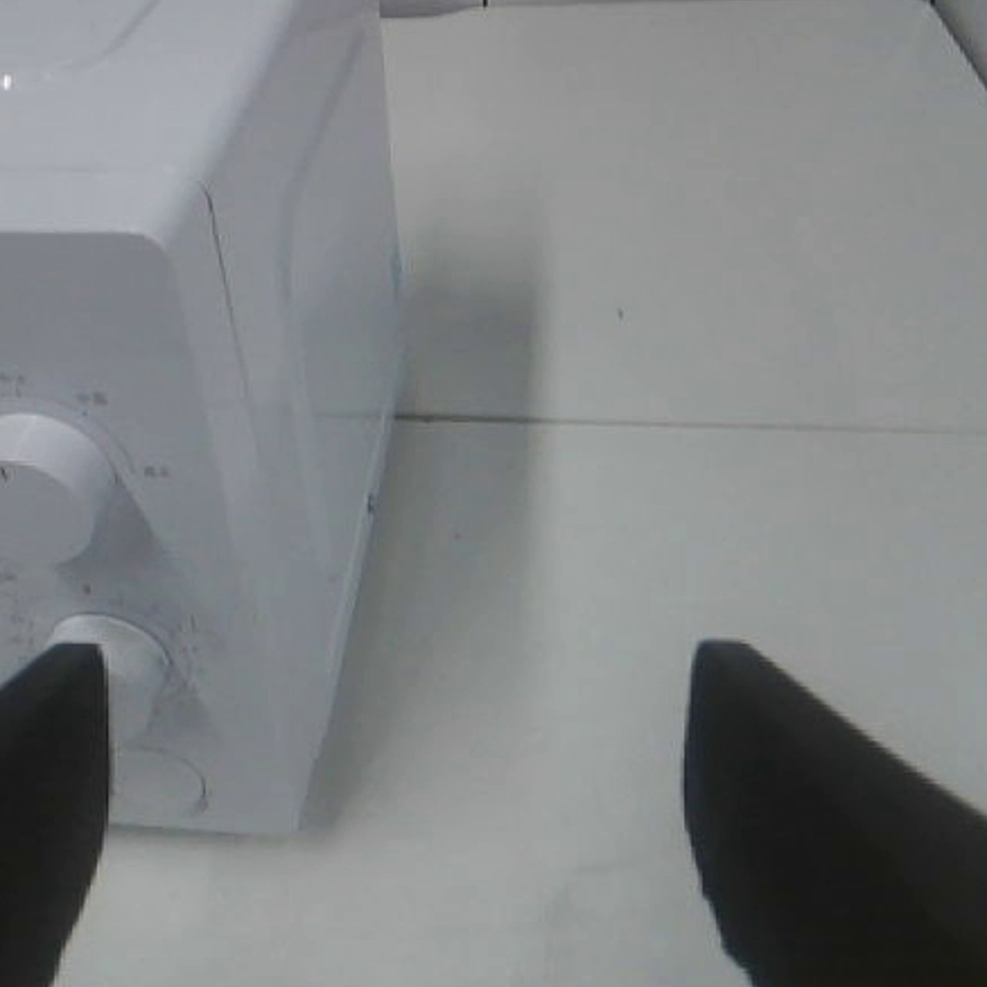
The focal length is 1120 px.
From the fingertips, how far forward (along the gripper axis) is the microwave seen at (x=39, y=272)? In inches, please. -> 6.2
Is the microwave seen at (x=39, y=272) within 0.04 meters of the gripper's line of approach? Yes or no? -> No
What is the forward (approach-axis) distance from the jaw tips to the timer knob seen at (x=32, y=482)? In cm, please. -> 15.7
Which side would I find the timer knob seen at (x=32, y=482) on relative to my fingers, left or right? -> left
